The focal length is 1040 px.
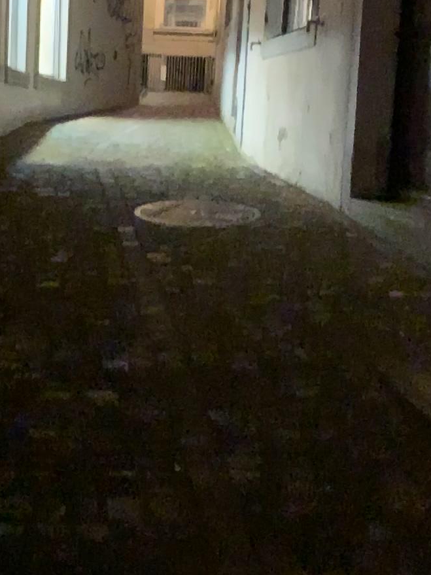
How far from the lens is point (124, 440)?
8.92 feet

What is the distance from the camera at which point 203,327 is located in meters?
3.71

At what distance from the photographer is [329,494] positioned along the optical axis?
8.25ft

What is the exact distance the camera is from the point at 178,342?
353cm

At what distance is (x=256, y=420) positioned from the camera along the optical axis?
2897 mm

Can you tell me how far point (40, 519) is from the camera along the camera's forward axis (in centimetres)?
230
